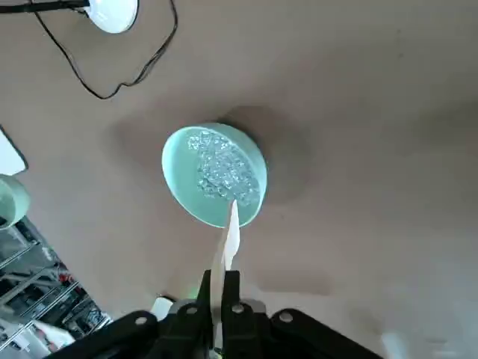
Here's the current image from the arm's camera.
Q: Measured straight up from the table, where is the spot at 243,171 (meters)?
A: around 0.042 m
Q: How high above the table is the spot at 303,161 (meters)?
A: around 0.000 m
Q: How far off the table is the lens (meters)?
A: around 0.441 m
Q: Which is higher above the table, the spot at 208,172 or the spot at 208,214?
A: the spot at 208,214
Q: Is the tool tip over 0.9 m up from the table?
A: no
